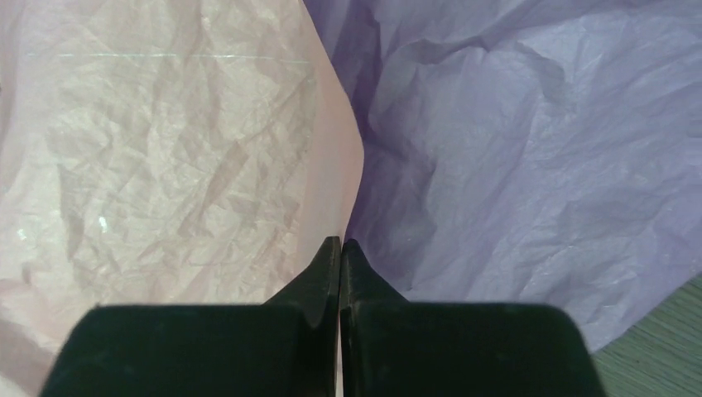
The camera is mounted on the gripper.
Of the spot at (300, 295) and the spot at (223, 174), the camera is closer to the spot at (300, 295).
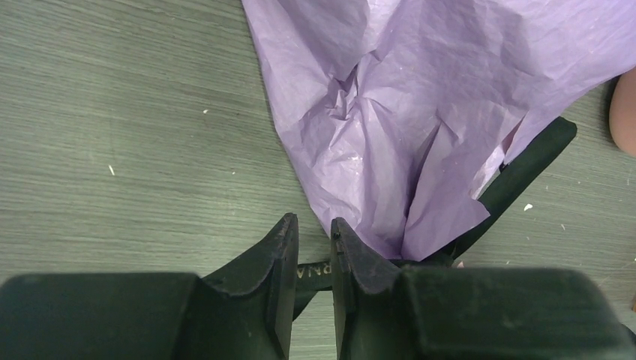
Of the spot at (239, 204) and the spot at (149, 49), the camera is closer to the spot at (149, 49).
